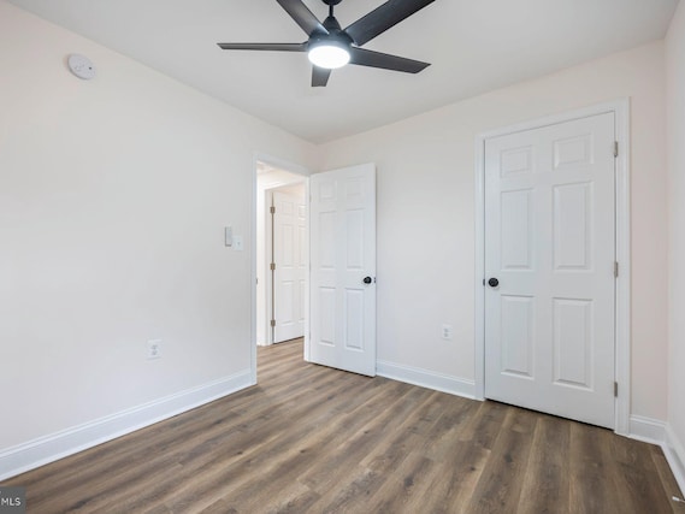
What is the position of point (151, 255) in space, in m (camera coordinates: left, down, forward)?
(1.37, -0.01, 2.19)

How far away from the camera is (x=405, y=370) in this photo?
304 centimetres

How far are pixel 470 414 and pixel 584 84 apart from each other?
8.07ft

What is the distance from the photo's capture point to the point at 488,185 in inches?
103

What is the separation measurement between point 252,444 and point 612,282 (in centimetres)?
255

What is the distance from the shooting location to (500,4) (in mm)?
1690

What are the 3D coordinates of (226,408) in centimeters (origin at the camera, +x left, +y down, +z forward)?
(91, 118, 242)

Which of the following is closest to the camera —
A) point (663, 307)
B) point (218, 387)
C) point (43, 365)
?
point (43, 365)

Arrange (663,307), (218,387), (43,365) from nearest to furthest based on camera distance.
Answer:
(43,365) → (663,307) → (218,387)

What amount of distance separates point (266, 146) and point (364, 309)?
1.88m

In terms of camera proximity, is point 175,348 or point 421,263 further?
point 421,263

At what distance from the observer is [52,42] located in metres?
1.73

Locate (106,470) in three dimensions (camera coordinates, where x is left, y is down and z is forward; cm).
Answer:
(129, 116, 166)

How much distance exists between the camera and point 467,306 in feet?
8.91

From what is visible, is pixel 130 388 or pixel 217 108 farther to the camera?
pixel 217 108

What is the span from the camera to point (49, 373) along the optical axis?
5.64 ft

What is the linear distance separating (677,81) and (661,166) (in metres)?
0.47

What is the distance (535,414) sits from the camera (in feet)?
7.84

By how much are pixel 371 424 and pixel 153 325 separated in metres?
1.70

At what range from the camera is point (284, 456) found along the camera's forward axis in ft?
6.01

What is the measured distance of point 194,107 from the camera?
246cm

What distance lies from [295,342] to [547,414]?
9.84 feet

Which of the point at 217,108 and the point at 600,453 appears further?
the point at 217,108
